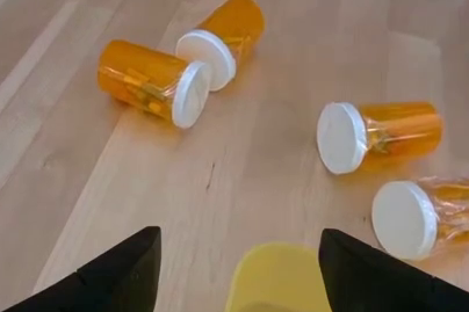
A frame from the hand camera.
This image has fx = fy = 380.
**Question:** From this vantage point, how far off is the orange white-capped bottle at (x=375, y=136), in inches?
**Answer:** About 9.1 in.

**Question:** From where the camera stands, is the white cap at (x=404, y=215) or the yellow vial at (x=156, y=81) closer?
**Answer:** The white cap.

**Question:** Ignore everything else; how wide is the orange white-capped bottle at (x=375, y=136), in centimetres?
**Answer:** About 4.1 cm.

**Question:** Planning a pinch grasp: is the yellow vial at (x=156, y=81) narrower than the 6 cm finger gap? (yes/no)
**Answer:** Yes.

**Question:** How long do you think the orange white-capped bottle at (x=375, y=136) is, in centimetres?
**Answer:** About 7.9 cm.

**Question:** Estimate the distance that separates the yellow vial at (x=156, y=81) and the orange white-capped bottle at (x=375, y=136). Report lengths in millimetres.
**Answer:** About 143 mm.

